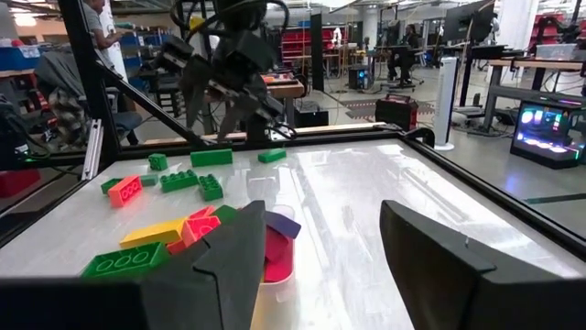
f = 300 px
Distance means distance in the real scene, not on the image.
Q: What's the as-the-crow-flies distance from the spot at pixel (444, 220) to the spot at pixel (108, 258)? Roughly is fine. Tell me briefly.
A: About 40 centimeters apart.
Q: What's the camera depth reading for the spot at pixel (124, 225)? Roughly is fine. Tell me briefly.
A: 45 centimeters.
Q: Tell me the distance between the spot at pixel (124, 225) and the spot at pixel (276, 225). Roughly is fine. Tell me briefly.
A: Approximately 30 centimeters.
Q: Would you say the spot at pixel (255, 138) lies more than 100 centimeters from where the camera is? Answer yes or no.
A: No.
Q: Of the spot at pixel (444, 220) and the spot at pixel (279, 289), which one is farther from the camera? Tell me briefly.
A: The spot at pixel (444, 220) is farther.
Q: Would you say the spot at pixel (441, 145) or the spot at pixel (108, 258) is farther from the camera? Tell me briefly.
A: The spot at pixel (441, 145) is the more distant one.
Q: Could you check if the spot at pixel (276, 225) is closer to the camera than 60 centimeters? Answer yes or no.
A: Yes.
Q: Distance of the spot at pixel (255, 138) relative to the spot at pixel (441, 145)? Roughly is fine. Tell me briefly.
A: They're about 267 centimeters apart.
